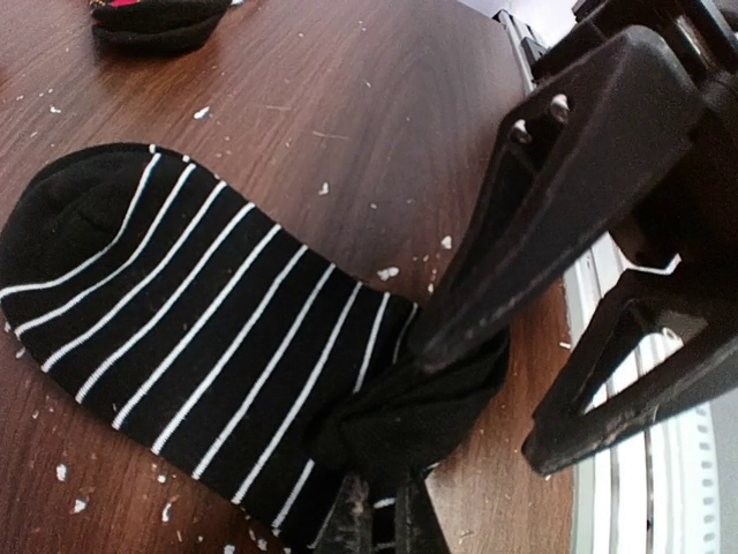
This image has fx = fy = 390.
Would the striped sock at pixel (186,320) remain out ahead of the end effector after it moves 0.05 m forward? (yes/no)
no
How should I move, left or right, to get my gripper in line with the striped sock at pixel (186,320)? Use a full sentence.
From the hand's current position, the striped sock at pixel (186,320) is to the left.
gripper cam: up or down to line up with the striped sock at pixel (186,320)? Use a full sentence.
In my own camera frame, to point at the striped sock at pixel (186,320) I have to go up.
